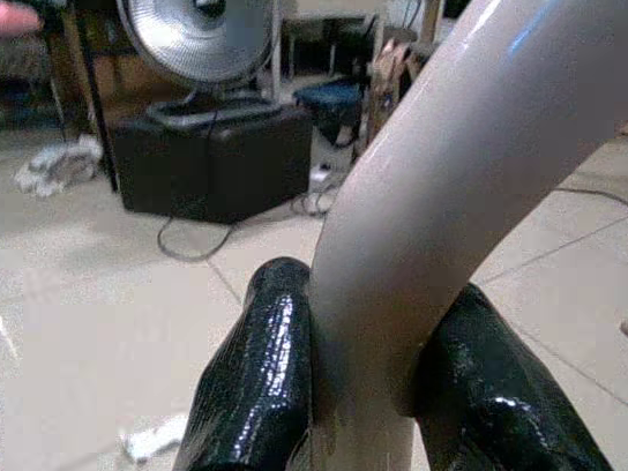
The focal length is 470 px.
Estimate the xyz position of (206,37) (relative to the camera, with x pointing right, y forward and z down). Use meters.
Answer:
(-0.290, 1.271, -0.532)

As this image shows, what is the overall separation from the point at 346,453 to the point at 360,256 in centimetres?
4.2

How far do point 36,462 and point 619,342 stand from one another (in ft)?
3.802

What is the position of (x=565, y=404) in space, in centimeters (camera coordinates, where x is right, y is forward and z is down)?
(3.4, 6.2, 2.3)

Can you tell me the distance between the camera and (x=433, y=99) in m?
0.062

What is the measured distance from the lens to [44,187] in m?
1.569

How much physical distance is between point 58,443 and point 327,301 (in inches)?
36.01

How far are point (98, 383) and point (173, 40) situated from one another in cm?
86.1

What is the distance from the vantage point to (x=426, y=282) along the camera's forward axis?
0.204ft

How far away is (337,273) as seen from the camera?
0.214 feet

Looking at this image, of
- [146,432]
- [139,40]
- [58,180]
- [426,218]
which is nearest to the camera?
[426,218]

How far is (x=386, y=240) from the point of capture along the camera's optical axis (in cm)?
6.2

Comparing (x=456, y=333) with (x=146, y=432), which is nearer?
(x=456, y=333)

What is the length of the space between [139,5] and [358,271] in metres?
1.319

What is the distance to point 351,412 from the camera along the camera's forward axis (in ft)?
0.247

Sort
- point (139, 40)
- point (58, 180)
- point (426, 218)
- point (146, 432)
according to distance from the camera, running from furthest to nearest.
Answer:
point (58, 180) > point (139, 40) > point (146, 432) > point (426, 218)

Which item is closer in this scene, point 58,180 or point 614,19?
point 614,19

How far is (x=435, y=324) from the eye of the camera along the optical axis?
68 mm

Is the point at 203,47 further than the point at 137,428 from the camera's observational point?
Yes

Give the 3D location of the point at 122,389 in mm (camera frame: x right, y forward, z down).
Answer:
(-363, 886, 293)

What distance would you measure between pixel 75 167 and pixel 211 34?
713mm

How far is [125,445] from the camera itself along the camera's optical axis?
78.9 cm

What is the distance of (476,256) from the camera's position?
0.220 ft
